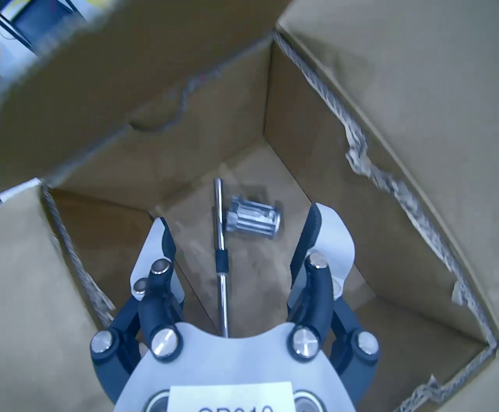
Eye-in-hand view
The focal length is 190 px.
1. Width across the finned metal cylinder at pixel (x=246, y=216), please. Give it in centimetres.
About 4.1cm.
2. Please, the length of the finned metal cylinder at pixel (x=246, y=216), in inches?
About 2.8in.
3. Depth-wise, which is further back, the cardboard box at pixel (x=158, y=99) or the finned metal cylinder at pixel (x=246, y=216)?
The finned metal cylinder.
